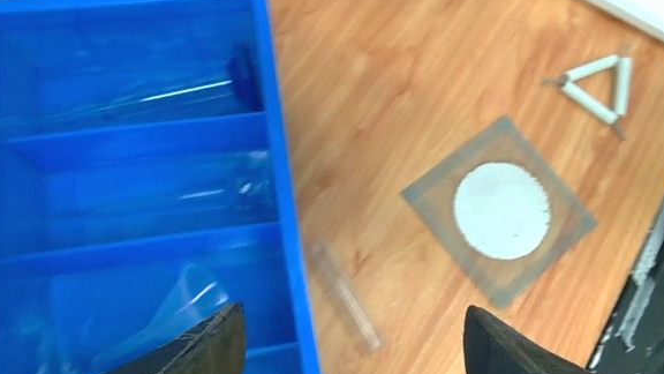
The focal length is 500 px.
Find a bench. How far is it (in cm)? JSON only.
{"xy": [402, 79], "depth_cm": 43.9}
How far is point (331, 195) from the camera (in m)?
0.412
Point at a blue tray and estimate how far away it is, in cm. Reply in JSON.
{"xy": [289, 204], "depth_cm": 31.8}
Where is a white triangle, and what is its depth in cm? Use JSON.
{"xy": [588, 69], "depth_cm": 45.2}
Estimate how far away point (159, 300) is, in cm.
37.6
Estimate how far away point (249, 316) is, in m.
0.382
